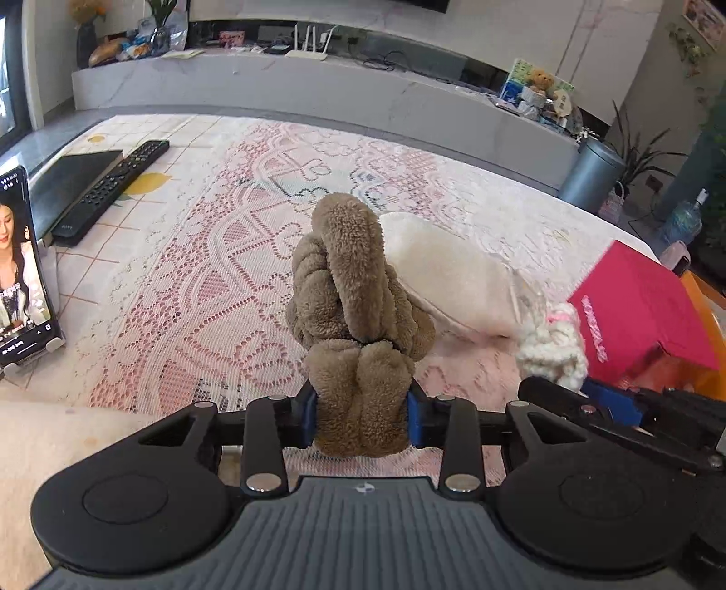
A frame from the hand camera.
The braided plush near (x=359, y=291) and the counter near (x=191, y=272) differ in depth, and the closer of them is the braided plush.
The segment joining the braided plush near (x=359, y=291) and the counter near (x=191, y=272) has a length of 20.3 cm.
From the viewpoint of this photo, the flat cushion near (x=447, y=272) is 25.9 cm away.
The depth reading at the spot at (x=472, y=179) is 48.0 cm.
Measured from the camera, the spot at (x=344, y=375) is 12.5 cm away.
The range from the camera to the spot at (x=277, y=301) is 26.2 cm.
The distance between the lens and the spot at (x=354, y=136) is 48.7 cm.
